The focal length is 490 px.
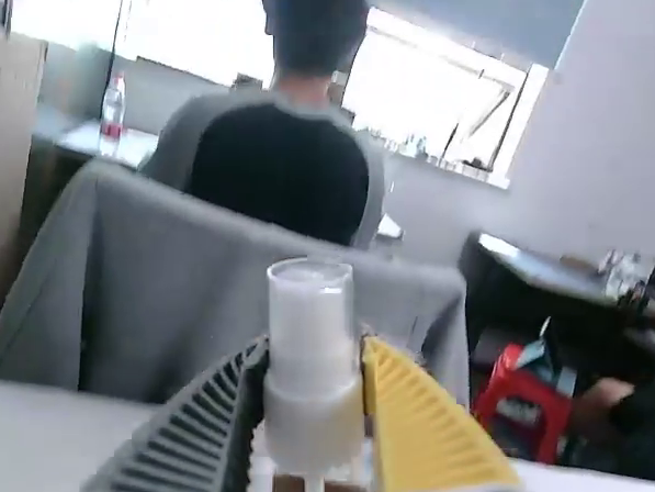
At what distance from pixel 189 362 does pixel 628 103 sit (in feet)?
8.344

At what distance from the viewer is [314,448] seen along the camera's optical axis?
11.2cm

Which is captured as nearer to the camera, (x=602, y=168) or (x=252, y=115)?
(x=252, y=115)

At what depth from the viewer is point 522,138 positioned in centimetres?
235.2

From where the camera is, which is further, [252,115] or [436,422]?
[252,115]

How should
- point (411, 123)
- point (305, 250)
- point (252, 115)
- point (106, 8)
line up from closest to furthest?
point (305, 250) < point (252, 115) < point (106, 8) < point (411, 123)

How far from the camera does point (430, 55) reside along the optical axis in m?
2.194

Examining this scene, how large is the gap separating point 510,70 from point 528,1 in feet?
0.956

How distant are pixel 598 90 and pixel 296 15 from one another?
6.916 feet

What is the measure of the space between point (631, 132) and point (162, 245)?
8.419 ft

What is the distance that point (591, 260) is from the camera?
2.568 meters

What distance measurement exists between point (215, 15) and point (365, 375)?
2.067 meters

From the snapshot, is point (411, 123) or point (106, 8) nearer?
point (106, 8)

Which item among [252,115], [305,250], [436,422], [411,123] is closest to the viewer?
[436,422]

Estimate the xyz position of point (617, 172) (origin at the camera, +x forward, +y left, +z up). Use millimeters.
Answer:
(2448, -1423, 359)

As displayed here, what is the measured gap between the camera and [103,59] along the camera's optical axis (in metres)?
1.710

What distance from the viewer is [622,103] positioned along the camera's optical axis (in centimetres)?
235.6

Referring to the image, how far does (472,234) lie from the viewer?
8.010 feet

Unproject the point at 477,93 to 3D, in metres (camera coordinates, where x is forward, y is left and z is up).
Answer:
(2.273, -0.687, 0.694)

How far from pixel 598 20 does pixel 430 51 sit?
0.802 meters

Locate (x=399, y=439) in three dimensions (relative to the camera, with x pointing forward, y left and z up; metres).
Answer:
(0.090, -0.013, -0.035)

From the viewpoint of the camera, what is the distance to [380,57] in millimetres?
2172

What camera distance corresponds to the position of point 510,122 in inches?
91.67
